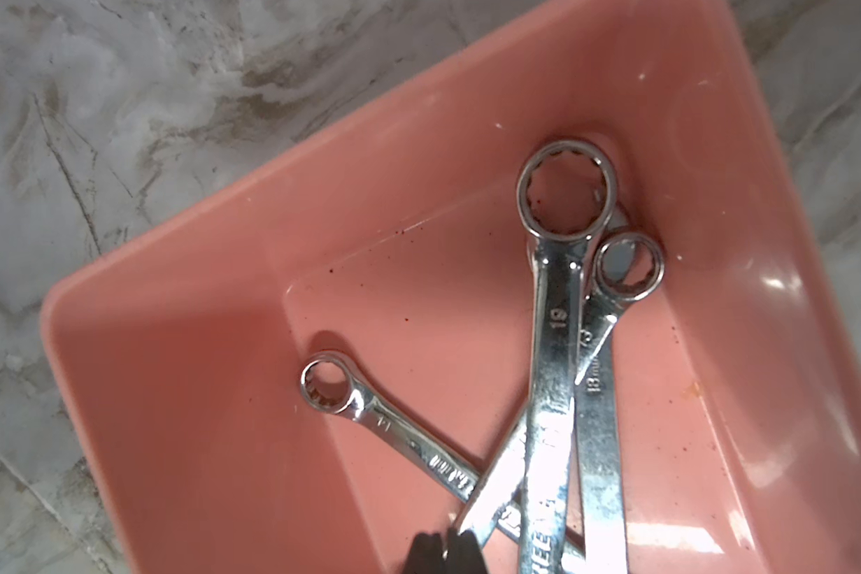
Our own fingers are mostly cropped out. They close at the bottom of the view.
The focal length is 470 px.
**Is the separation between the slim chrome combination wrench located at 561,251 and the tool tip below 5 centimeters?
Options: Yes | No**
No

**Is the separation between the big chrome open-end spanner located at 613,295 and the tool tip below 7 centimeters?
Options: No | Yes**
No

